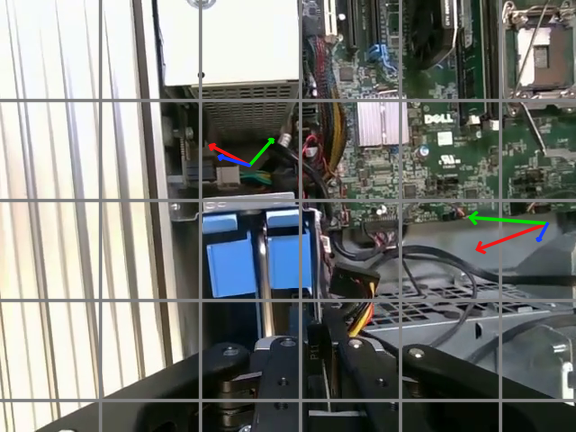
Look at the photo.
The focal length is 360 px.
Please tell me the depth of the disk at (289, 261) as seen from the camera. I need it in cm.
approx. 17.6 centimeters
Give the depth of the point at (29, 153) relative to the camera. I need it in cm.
approx. 15.3 centimeters
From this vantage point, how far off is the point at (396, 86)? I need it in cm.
approx. 31.2 centimeters
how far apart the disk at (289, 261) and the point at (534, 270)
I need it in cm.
approx. 21.9 centimeters
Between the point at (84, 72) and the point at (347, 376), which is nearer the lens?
the point at (347, 376)
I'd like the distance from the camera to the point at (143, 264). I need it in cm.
approx. 15.7 centimeters
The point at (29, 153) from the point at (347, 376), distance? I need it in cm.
approx. 15.8 centimeters
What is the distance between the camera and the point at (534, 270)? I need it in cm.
approx. 27.8 centimeters
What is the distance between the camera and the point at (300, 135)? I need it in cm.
approx. 30.4 centimeters
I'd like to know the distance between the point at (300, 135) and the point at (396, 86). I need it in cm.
approx. 9.7 centimeters
